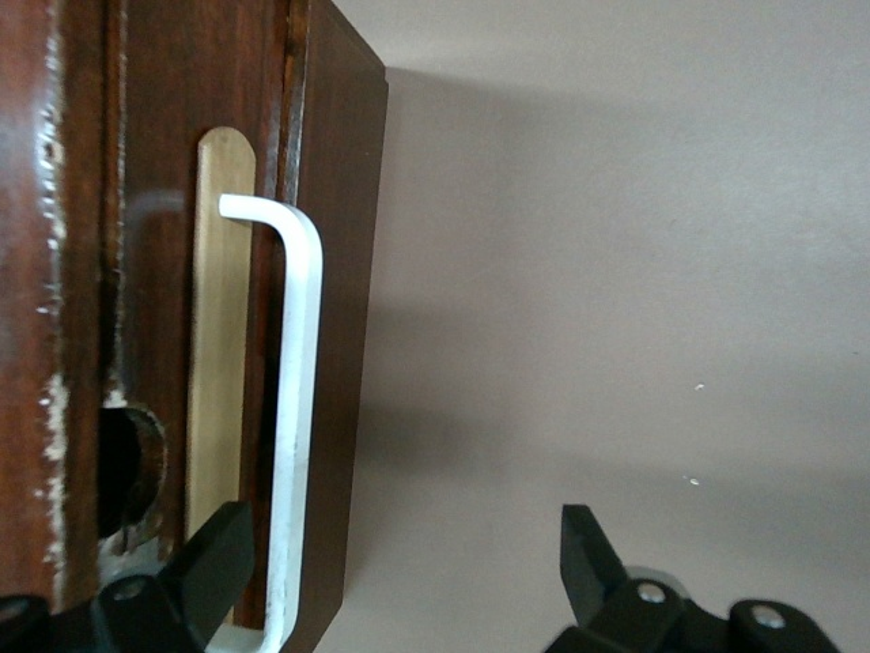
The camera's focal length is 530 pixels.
Give the horizontal offset in the image from the fingertips to the white handle. (in inches) Answer: left 1.3
How far must I push the gripper forward so the fingertips line up with the white handle? (in inches) Leave out the unit. Answer: 0.3
